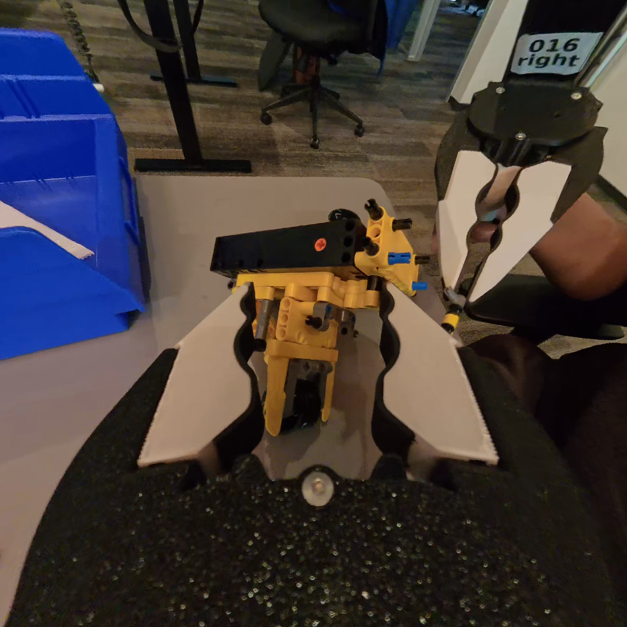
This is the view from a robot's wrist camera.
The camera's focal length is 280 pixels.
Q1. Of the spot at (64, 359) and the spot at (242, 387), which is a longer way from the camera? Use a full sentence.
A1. Looking at the spot at (64, 359) and the spot at (242, 387), the one further back is the spot at (64, 359).

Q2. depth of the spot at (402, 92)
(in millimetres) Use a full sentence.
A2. The camera sees the spot at (402, 92) at a depth of 2383 millimetres.

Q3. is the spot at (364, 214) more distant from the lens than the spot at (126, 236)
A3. Yep

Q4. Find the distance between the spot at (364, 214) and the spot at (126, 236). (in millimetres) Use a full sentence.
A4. The direct distance between the spot at (364, 214) and the spot at (126, 236) works out to 222 millimetres.

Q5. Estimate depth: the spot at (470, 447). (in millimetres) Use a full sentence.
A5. Relative to the camera, the spot at (470, 447) sits at a depth of 62 millimetres.

